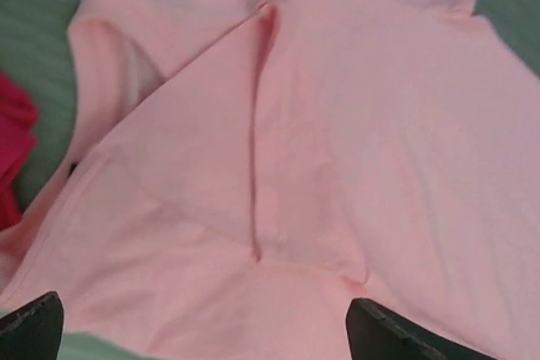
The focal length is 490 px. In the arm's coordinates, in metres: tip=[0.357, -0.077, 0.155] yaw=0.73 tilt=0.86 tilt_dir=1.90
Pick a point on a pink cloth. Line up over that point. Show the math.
Pink cloth: at (309, 135)
Spot straight below the gripper: (109, 258)
Offset right in the picture ≈ 0.131 m
Offset up in the picture ≈ 0.075 m
Picture right, in the arm's axes = (cos(yaw), sin(yaw)) = (cos(0.73), sin(0.73)) = (0.745, 0.667)
Picture up, in the arm's axes = (-sin(yaw), cos(yaw)) = (-0.667, 0.745)
Move = offset right × picture right + offset up × picture up = 0.131 × (0.745, 0.667) + 0.075 × (-0.667, 0.745) = (0.048, 0.143) m
New position = tip + move = (0.357, -0.077) + (0.048, 0.143) = (0.405, 0.066) m
Distance to move = √(0.048² + 0.143²) = 0.151 m
Lined up to begin with (within 0.02 m)? 0.151 ≥ 0.02, so no
